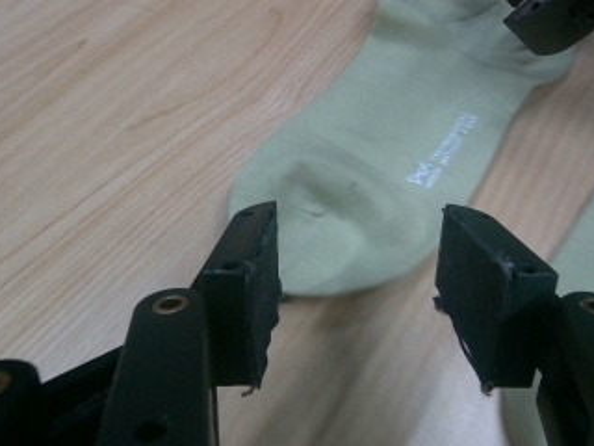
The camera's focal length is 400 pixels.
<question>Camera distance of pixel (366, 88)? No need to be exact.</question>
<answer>18cm.</answer>
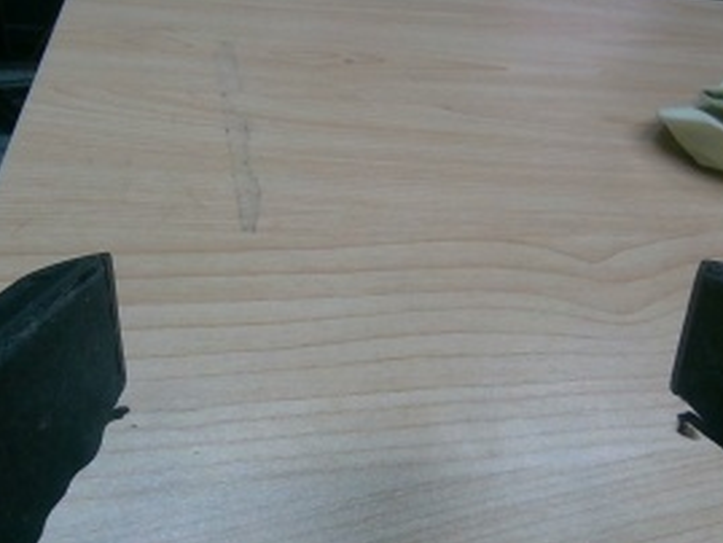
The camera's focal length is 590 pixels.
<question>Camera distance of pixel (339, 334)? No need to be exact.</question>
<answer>17cm.</answer>
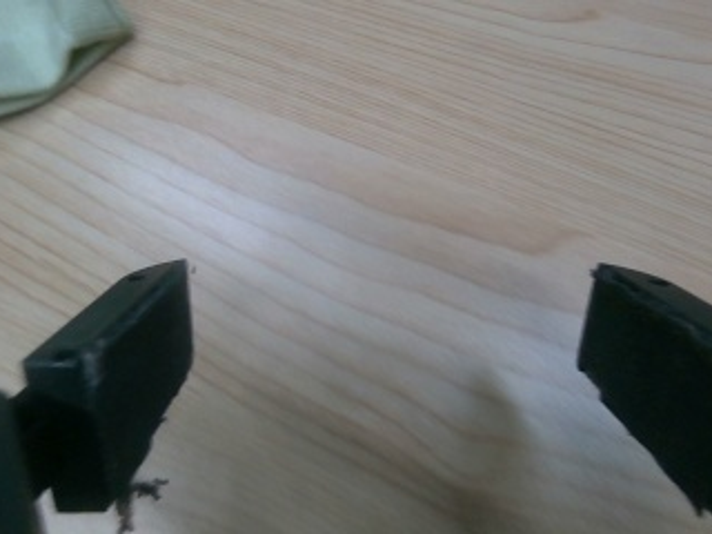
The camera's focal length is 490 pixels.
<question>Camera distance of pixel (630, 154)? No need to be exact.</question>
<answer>15cm.</answer>
